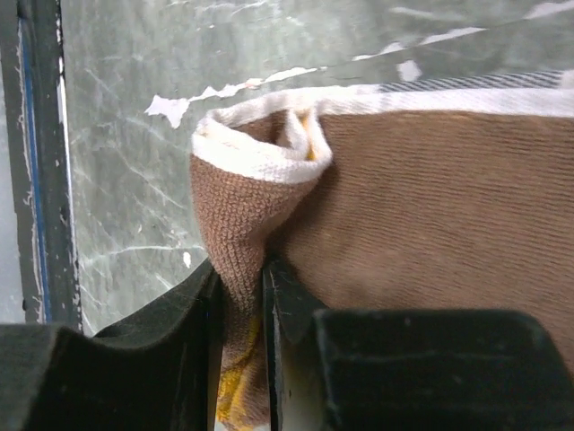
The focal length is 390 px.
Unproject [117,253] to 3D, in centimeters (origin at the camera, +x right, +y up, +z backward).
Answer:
(-11.5, -2.6, -25.4)

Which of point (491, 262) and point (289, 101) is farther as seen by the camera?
point (289, 101)

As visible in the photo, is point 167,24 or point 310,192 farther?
point 167,24

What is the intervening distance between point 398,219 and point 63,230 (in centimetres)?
28.0

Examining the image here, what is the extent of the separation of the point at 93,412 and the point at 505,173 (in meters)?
0.10

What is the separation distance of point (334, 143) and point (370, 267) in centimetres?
4.2

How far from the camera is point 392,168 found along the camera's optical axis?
12.0 centimetres

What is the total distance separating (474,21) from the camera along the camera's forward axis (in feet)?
0.39

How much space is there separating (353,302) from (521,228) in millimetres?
55

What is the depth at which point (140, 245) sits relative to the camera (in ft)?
0.77

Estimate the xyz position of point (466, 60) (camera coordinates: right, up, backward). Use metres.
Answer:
(0.054, 0.047, -0.121)

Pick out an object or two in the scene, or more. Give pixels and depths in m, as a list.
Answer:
- brown cloth [456,206]: 0.111 m

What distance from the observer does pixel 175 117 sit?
205mm

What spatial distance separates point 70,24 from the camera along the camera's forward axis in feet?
0.88

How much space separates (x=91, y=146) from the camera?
262 millimetres

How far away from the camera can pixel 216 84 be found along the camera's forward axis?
185 mm

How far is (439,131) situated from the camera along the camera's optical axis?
0.11 metres

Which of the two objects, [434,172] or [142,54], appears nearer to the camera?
[434,172]
